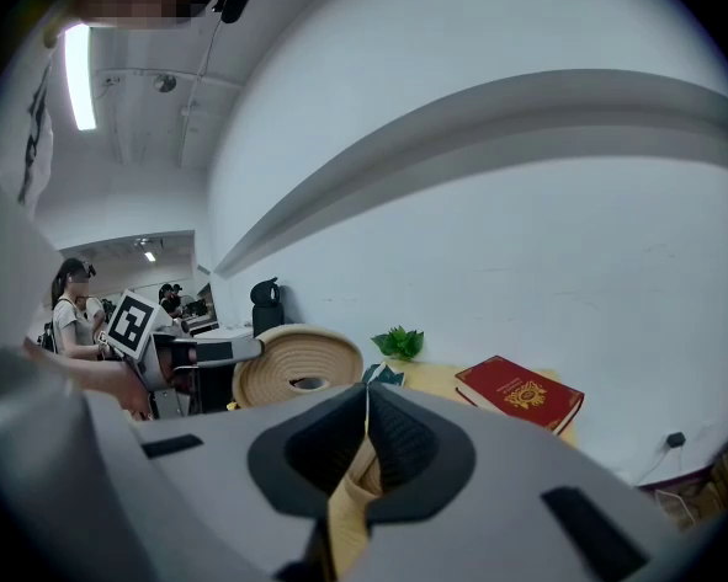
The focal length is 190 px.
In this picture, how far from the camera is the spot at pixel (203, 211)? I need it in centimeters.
approx. 223.6 cm
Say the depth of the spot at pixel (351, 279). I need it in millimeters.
approx. 814 mm
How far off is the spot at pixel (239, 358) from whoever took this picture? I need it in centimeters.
approx. 18.7 cm
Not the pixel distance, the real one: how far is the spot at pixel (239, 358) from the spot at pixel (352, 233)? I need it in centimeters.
approx. 66.6 cm
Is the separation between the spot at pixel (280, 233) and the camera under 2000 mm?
yep
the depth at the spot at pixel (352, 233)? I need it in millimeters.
approx. 762 mm
